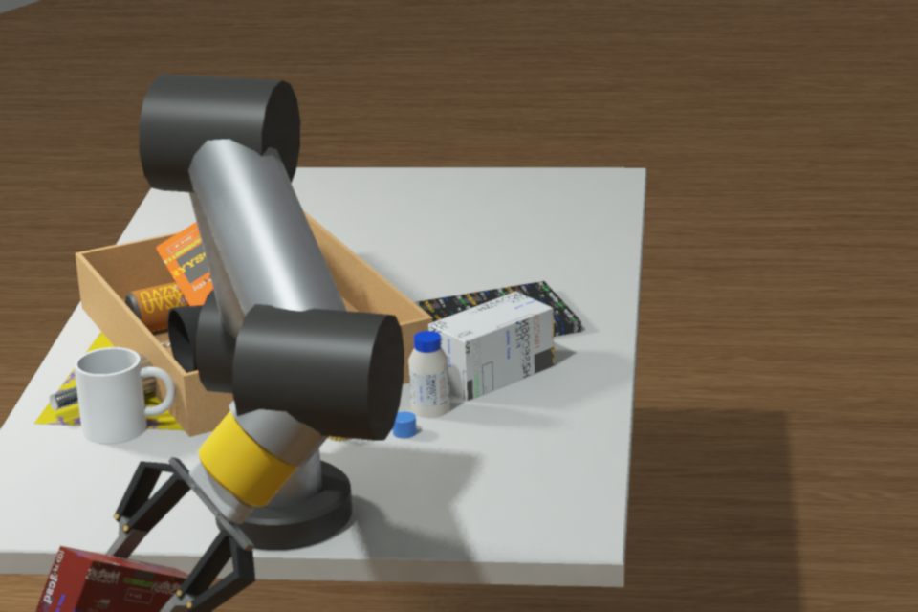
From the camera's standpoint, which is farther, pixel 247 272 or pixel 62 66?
pixel 62 66

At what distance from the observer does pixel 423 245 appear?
288.3 cm

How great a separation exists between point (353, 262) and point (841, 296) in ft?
5.907

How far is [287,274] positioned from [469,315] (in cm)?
68.1

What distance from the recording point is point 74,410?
2.473 meters

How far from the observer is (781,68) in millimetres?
5537

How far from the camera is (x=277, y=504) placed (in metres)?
2.184

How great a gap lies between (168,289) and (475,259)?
42.1 centimetres

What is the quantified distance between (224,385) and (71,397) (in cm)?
36.8

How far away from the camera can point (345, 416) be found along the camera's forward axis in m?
1.773

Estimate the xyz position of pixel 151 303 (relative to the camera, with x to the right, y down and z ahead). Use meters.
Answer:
(-0.370, -0.003, 2.625)

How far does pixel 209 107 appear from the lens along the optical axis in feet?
6.344

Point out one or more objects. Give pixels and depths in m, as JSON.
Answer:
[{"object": "bottle", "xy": [428, 376], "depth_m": 2.405}, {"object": "box", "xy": [496, 343], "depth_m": 2.462}]

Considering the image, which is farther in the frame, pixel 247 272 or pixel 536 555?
pixel 536 555

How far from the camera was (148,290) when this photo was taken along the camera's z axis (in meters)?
2.639

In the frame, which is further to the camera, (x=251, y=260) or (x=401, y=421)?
(x=401, y=421)

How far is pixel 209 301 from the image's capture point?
213.2cm

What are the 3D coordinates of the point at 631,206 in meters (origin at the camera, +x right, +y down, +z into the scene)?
(0.236, -0.137, 2.983)
